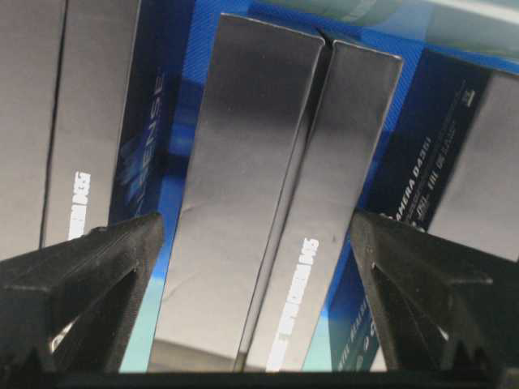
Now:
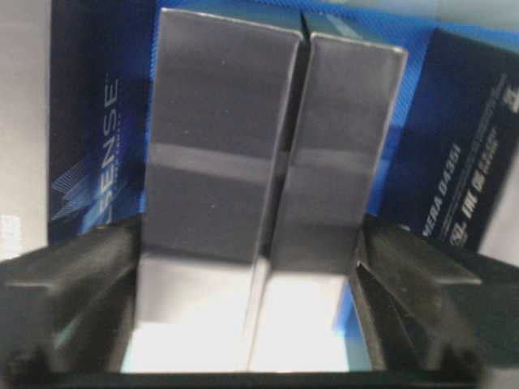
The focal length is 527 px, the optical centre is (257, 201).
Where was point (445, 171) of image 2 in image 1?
[419, 158]
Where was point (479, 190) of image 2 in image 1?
[440, 167]
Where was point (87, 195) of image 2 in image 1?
[136, 166]
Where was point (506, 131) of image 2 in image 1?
[462, 122]
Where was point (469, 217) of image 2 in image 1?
[432, 189]
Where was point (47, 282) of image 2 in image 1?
on the gripper
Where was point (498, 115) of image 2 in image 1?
[457, 110]
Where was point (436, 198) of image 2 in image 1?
[411, 180]
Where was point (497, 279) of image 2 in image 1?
on the gripper
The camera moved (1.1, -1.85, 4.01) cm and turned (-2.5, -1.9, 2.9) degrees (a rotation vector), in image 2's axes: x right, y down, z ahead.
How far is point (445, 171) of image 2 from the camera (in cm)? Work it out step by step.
Same point in image 1: (419, 158)
Lens distortion: small
Corrected for the turn = (419, 158) rotated by (2.5, 1.9, -2.9) degrees = (436, 125)
Parallax in y = 125 - 171 = -46 px
Pixels from centre = 125 - 201 = -76 px
Depth = (focal length * move down - pixels from centre * move ahead) / parallax = (527 * (-1.85) - (-76) * 4.01) / (-46) = (-974.95 - (-304.76)) / (-46) = -670.19 / (-46) = 14.6 cm
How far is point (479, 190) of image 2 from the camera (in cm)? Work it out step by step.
Same point in image 1: (440, 167)
Lens distortion: small
Corrected for the turn = (440, 167) rotated by (2.5, 1.9, -2.9) degrees = (458, 133)
Parallax in y = 133 - 190 = -57 px
Pixels from centre = 133 - 201 = -68 px
Depth = (focal length * move down - pixels from centre * move ahead) / parallax = (527 * (-1.85) - (-68) * 4.01) / (-57) = (-974.95 - (-272.68)) / (-57) = -702.27 / (-57) = 12.3 cm
